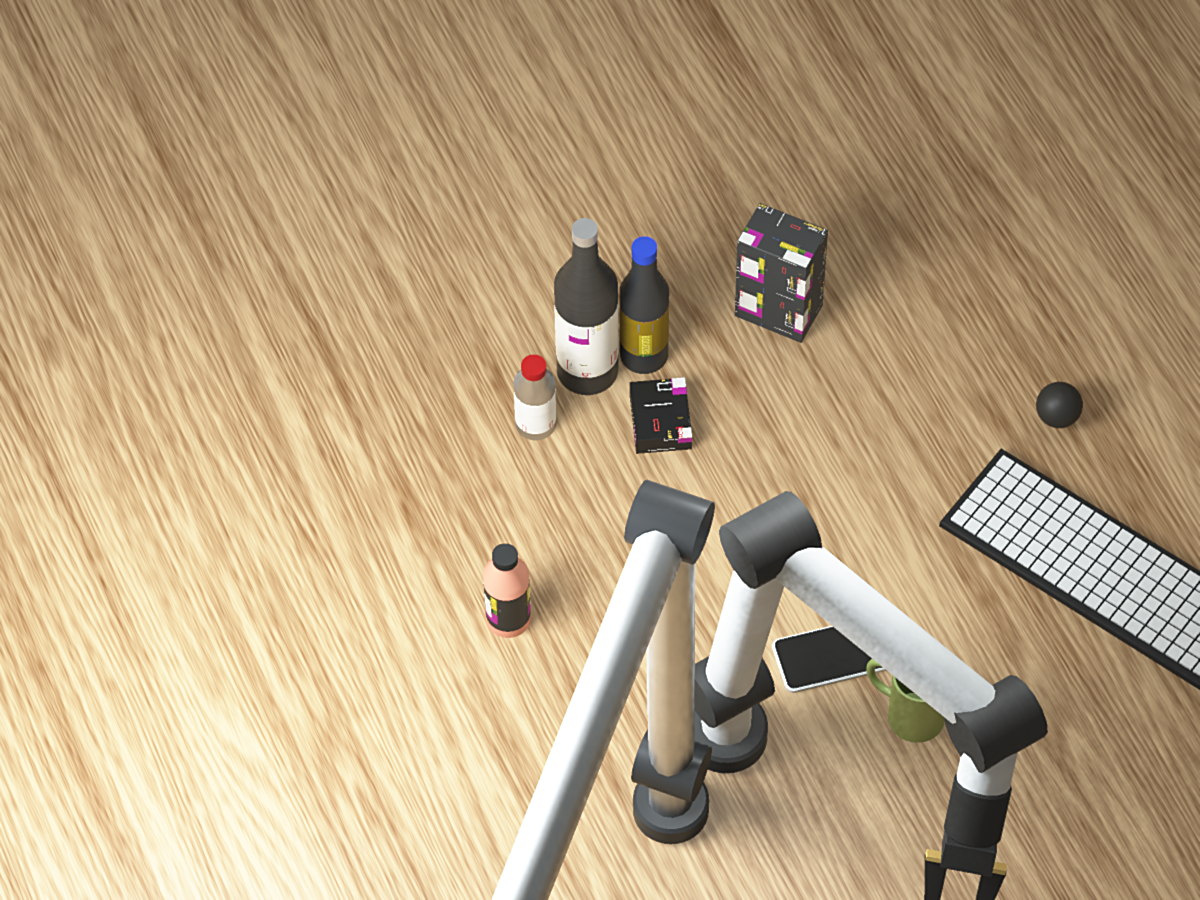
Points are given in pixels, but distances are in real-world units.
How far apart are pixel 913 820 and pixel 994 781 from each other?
422mm

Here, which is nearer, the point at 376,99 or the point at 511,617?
the point at 511,617

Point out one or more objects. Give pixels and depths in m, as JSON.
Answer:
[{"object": "bottle", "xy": [586, 316], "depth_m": 4.745}]

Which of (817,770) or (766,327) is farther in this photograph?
(766,327)

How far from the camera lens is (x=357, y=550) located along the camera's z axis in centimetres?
478.0

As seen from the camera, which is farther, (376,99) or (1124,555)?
(376,99)

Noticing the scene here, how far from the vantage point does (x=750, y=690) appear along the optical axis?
4.502 m

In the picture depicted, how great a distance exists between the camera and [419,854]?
14.988ft

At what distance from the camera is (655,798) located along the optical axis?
452.6 centimetres

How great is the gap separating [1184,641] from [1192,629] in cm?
1.9

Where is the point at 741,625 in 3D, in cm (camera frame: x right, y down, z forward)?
(15.2, 18.8, 429.8)

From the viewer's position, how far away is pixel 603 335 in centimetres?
479.0

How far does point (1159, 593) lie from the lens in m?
4.721

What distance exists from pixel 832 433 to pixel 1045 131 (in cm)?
53.3

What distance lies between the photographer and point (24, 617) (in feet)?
15.536

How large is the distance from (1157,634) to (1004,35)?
2.960ft

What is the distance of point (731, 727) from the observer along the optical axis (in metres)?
4.562

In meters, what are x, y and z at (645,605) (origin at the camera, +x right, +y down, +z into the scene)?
(0.045, 0.154, 3.960)
